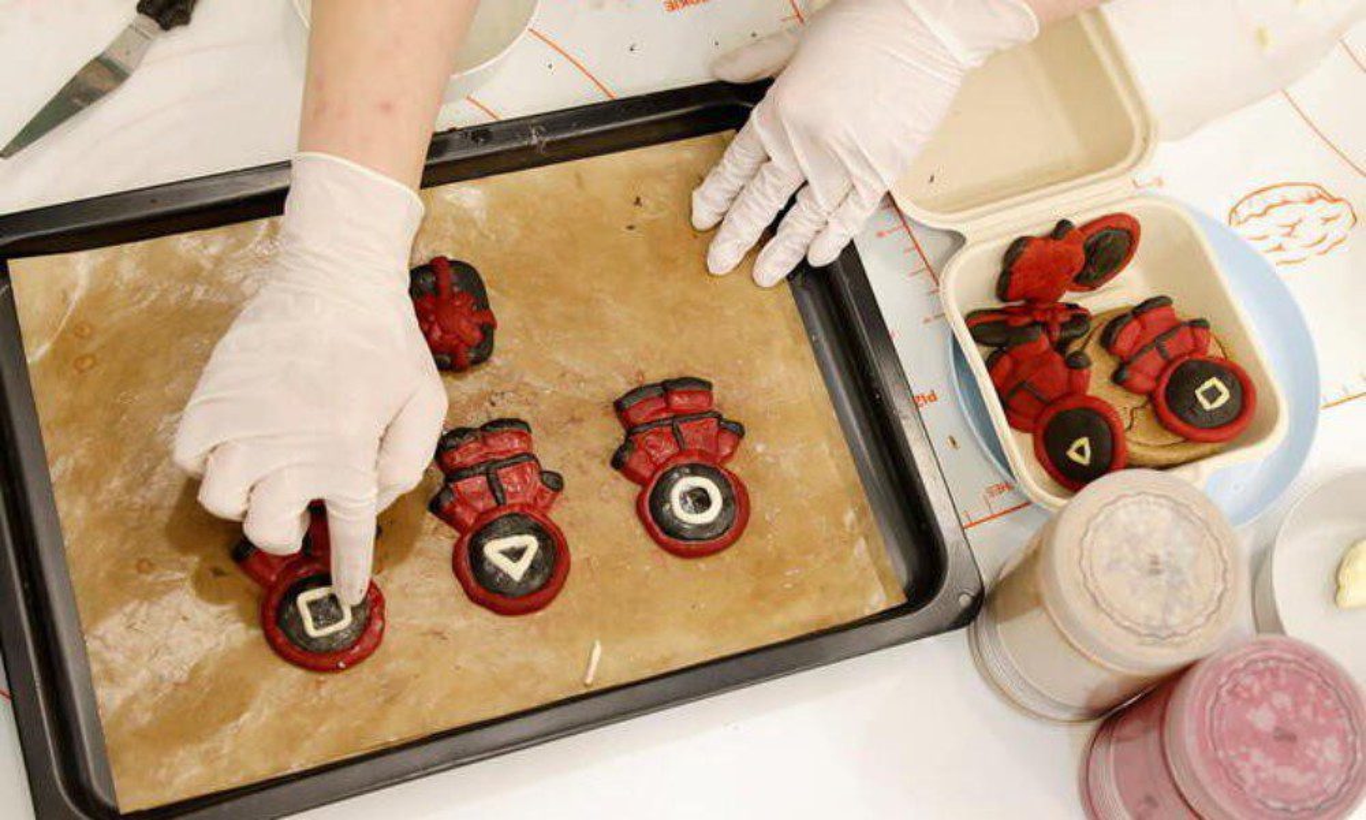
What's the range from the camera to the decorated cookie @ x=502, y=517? Somewhere near 0.719 m.
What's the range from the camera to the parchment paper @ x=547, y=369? Somewhere near 0.753 m.
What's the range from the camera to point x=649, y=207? Somewhere near 0.784 m.
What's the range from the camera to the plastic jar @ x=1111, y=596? Somewhere near 0.645 m.
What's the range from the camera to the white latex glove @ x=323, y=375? Somewhere near 0.661 m.
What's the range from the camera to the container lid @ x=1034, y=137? Somewhere near 0.825 m.
